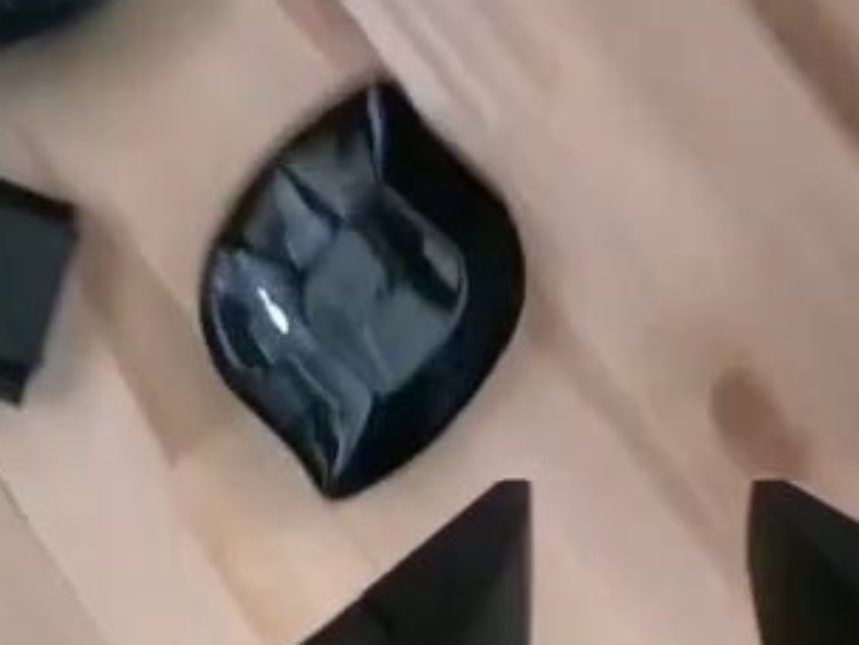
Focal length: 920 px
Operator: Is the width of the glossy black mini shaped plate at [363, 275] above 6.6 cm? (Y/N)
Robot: Y
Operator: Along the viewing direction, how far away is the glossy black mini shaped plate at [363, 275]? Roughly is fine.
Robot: ~24 cm
